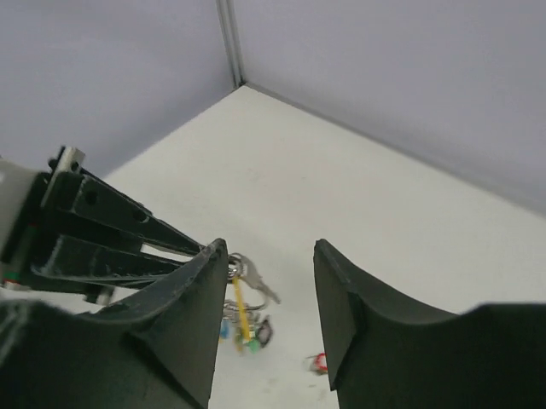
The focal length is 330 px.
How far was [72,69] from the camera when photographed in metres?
0.64

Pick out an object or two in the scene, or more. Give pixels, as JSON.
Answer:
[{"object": "keyring", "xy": [236, 269]}]

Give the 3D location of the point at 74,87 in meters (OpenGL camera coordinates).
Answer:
(-0.396, 0.238, -0.652)

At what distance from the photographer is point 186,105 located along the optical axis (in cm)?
87.8

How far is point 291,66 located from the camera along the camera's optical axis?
799mm

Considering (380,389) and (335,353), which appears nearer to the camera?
(380,389)

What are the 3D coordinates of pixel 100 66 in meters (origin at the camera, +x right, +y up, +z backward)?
(-0.354, 0.285, -0.669)

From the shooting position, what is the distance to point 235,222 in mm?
618

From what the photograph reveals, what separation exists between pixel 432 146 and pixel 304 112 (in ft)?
1.02

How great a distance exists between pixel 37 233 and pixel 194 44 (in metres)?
0.77

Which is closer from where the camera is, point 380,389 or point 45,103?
point 380,389

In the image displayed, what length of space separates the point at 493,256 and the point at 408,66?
1.190 ft

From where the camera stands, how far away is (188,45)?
797mm

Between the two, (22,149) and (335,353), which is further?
(22,149)

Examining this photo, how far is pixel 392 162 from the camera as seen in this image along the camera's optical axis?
2.257 ft

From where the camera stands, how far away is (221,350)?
0.47 meters

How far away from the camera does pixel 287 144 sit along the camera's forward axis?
750 mm

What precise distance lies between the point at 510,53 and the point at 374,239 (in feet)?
1.13
